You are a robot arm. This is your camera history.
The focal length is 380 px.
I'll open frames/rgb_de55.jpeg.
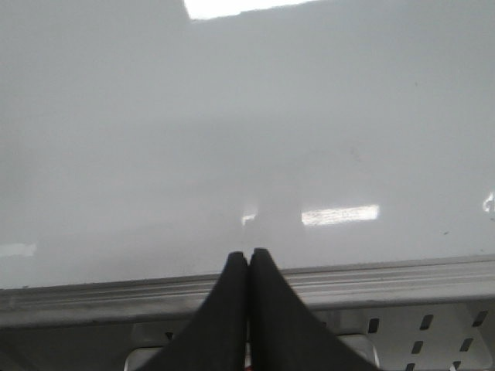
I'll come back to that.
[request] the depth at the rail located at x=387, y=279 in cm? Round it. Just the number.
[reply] 17
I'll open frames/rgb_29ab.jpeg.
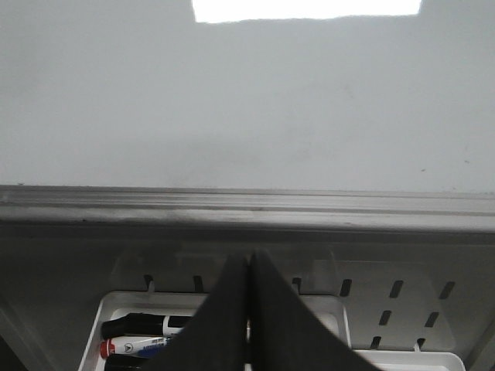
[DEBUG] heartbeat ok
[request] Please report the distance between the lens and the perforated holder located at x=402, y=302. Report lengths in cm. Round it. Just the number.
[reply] 31
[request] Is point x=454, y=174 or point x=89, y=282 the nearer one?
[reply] point x=454, y=174
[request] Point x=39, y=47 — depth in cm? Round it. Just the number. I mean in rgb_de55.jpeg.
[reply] 20
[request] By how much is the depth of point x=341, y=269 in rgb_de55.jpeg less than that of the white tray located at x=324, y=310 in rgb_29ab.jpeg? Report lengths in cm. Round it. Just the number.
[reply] 14
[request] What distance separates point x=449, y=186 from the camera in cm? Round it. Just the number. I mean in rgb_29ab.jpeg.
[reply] 19
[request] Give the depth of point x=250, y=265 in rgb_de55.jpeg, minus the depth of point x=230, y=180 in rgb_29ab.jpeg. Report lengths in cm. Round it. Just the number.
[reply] -9
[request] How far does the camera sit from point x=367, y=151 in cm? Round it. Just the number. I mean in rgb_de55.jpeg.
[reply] 18
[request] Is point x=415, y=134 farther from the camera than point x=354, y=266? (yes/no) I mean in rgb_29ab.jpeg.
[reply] no
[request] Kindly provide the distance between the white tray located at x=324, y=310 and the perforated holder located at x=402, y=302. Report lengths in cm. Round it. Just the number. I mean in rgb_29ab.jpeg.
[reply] 6
